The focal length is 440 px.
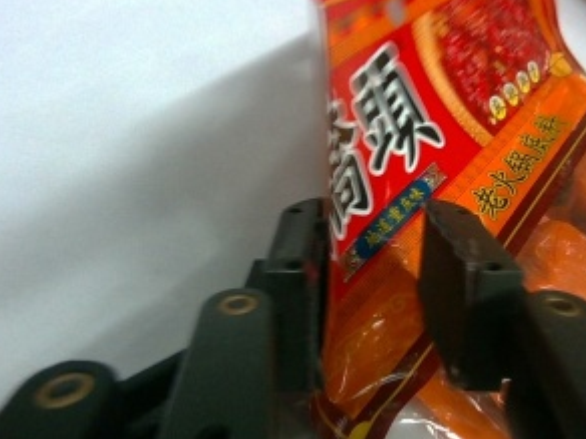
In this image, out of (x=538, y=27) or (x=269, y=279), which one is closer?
(x=269, y=279)

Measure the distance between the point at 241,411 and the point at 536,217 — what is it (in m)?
0.107

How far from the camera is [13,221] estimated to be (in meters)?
0.099

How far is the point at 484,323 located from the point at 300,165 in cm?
7.0

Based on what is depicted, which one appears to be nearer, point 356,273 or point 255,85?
point 356,273

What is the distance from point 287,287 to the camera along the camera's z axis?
74mm

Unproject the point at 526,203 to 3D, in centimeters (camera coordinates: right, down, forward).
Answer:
(6.9, -0.5, 12.3)

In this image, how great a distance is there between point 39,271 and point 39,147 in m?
0.031

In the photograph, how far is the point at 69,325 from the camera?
3.61 inches

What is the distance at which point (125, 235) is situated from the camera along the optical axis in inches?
4.06

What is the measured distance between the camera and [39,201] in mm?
102

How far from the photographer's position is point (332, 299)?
8.7 centimetres

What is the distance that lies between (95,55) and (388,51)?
79 millimetres

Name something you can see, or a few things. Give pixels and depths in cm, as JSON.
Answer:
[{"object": "red packet", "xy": [428, 93], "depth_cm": 12.8}]

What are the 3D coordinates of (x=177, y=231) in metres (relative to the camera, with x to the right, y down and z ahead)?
(-0.027, 0.003, 0.107)

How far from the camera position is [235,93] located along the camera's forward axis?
0.430 ft

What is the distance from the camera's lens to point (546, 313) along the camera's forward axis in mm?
63

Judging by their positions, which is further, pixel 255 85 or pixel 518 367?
pixel 255 85
